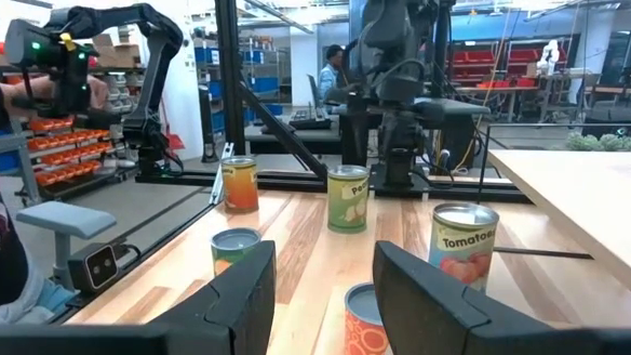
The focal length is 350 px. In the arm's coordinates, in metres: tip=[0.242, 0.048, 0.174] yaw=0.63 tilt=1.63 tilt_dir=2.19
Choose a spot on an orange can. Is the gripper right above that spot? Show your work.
Orange can: pixel (368, 353)
Going straight down, the gripper lands: below the image
Error right in the image ≈ 0.048 m
Error up in the image ≈ 0.146 m
Image right, in the arm's axes = (cos(yaw), sin(yaw)) = (cos(0.63), sin(0.63)) = (0.808, 0.589)
Image up, in the arm's axes = (-sin(yaw), cos(yaw)) = (-0.589, 0.808)
Move = error right × image right + error up × image up = 0.048 × (0.808, 0.589) + 0.146 × (-0.589, 0.808) = (-0.047, 0.146) m
Goal = tip + move = (0.242, 0.048) + (-0.047, 0.146) = (0.195, 0.194) m
Distance to move = √((-0.047)² + 0.146²) = 0.153 m
Lined up (within 0.02 m)? 0.153 ≥ 0.02, so no
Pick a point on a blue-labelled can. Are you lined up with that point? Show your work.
Blue-labelled can: pixel (465, 222)
Going straight down, the gripper lands: below the image
Error right in the image ≈ 0.168 m
Error up in the image ≈ 0.245 m
Image right, in the arm's axes = (cos(yaw), sin(yaw)) = (cos(0.63), sin(0.63)) = (0.808, 0.589)
Image up, in the arm's axes = (-sin(yaw), cos(yaw)) = (-0.589, 0.808)
Move = error right × image right + error up × image up = 0.168 × (0.808, 0.589) + 0.245 × (-0.589, 0.808) = (-0.009, 0.297) m
Goal = tip + move = (0.242, 0.048) + (-0.009, 0.297) = (0.233, 0.345) m
Distance to move = √((-0.009)² + 0.297²) = 0.297 m
Lined up (within 0.02 m)? 0.297 ≥ 0.02, so no
